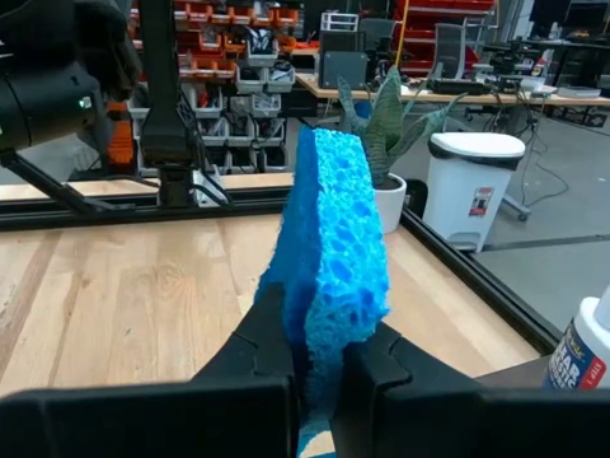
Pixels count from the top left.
Pixel (104, 325) is at a depth of 43.0cm.
The bright blue sponge at (337, 242) is at a depth of 7.9cm.
Pixel (197, 386) is at a depth of 3.4cm.
Pixel (416, 222) is at a depth of 67.6cm.
Pixel (328, 141) is at a depth of 10.1cm.
Pixel (378, 48) is at a depth of 241.6cm.
